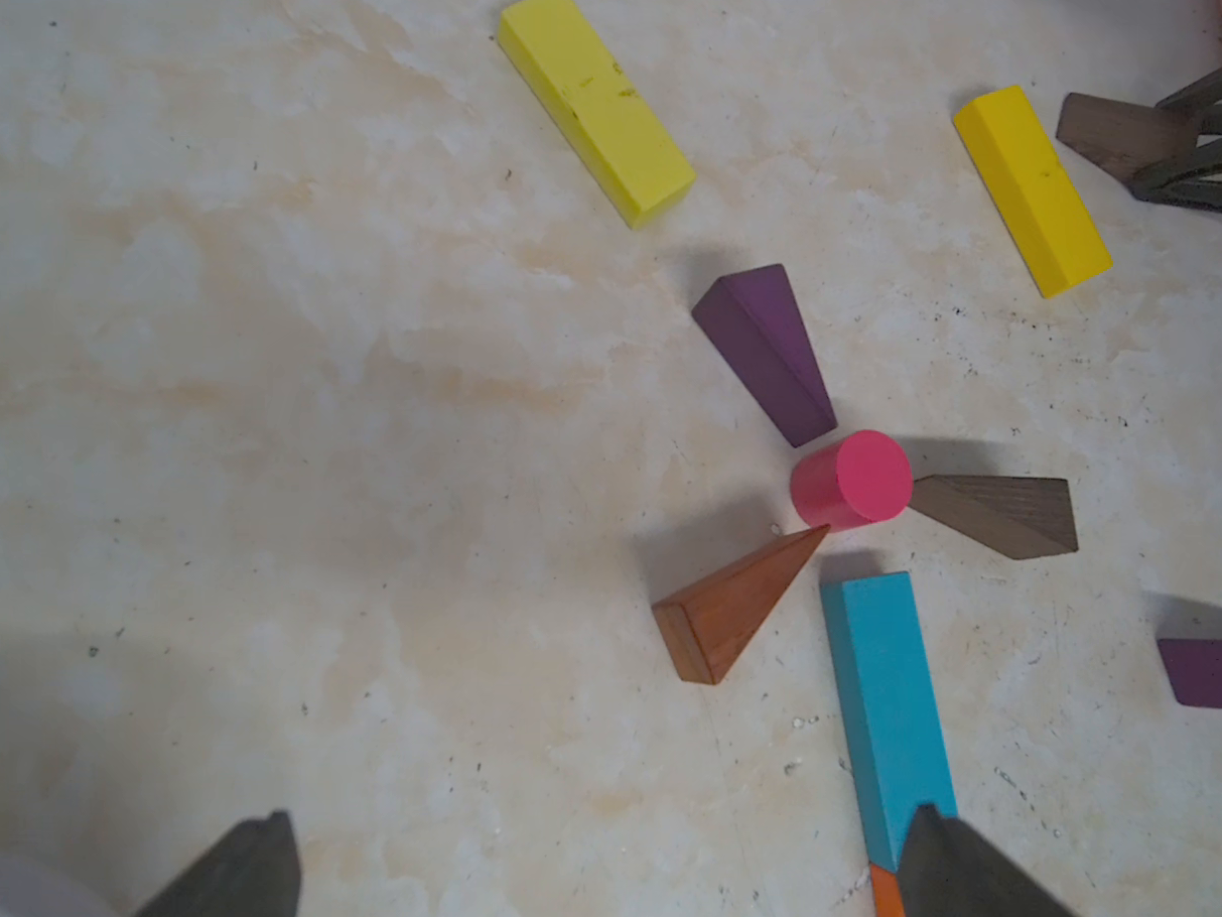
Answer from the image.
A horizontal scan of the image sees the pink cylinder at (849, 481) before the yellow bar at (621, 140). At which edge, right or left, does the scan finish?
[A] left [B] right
A
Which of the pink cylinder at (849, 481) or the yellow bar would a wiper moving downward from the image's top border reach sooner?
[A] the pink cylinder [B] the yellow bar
B
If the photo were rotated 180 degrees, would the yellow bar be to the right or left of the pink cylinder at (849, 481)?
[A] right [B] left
A
